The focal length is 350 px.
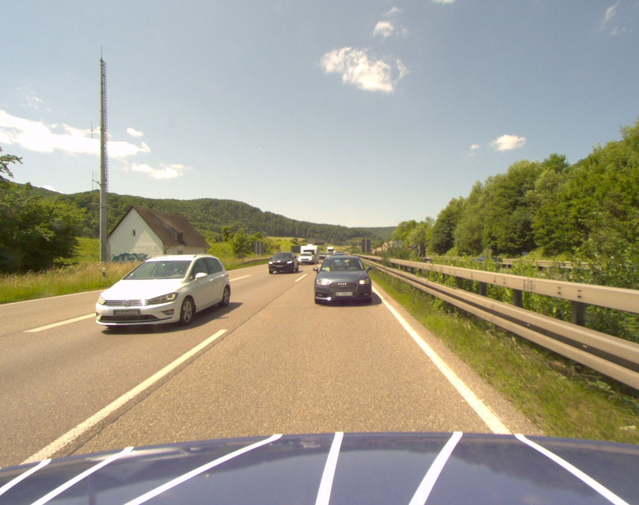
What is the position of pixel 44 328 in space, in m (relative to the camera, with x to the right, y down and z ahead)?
(-6.46, 1.82, 8.71)

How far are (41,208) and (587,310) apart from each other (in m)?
31.3

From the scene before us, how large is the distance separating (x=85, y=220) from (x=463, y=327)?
3244cm

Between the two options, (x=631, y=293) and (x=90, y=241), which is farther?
(x=90, y=241)

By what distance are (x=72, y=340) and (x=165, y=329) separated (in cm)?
196

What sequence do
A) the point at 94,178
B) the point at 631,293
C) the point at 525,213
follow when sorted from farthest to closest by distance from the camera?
1. the point at 525,213
2. the point at 94,178
3. the point at 631,293

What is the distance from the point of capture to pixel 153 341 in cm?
705

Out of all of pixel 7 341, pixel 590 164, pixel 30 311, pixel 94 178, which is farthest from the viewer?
pixel 590 164

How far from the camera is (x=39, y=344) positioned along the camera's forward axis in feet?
23.6

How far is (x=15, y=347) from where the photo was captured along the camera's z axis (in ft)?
23.0

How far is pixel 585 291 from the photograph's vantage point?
4593 millimetres

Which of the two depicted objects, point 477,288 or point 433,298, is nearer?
point 477,288

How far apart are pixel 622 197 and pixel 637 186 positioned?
441cm

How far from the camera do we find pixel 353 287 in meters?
9.49

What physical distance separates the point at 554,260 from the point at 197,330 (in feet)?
134

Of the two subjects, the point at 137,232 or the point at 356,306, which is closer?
the point at 356,306

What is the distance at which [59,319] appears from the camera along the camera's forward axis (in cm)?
988

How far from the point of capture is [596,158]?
1494 inches

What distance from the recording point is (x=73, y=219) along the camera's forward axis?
2705 cm

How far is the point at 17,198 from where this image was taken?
23.3 meters

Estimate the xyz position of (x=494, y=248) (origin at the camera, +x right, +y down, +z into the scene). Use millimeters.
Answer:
(27943, -615, 53664)

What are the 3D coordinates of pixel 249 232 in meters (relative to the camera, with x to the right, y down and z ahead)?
(-12.16, -3.48, 63.59)

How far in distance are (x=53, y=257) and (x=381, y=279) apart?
23.7 m
